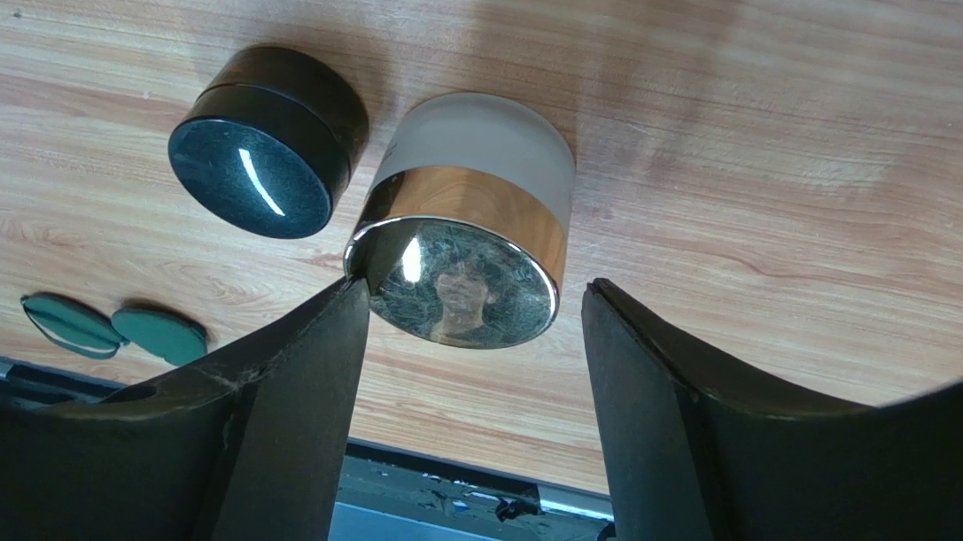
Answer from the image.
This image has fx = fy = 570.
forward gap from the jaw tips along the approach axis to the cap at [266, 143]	0.8 inches
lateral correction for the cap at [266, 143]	left
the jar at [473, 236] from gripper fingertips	1.0 inches
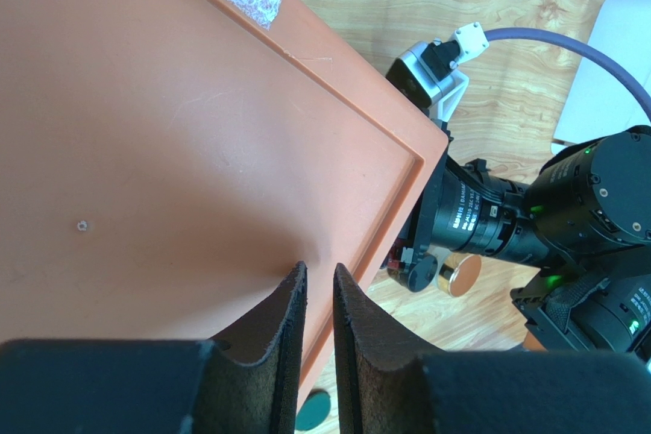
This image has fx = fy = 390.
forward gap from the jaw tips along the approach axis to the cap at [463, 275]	6.0 inches
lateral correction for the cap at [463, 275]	right
